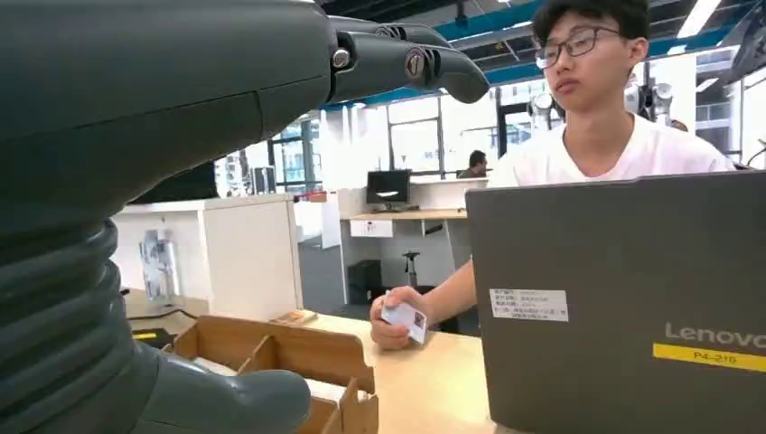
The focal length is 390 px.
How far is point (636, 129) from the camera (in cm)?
66.9
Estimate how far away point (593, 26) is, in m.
0.590
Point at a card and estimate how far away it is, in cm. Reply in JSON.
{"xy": [403, 316], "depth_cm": 61.3}
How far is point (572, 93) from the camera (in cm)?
64.1
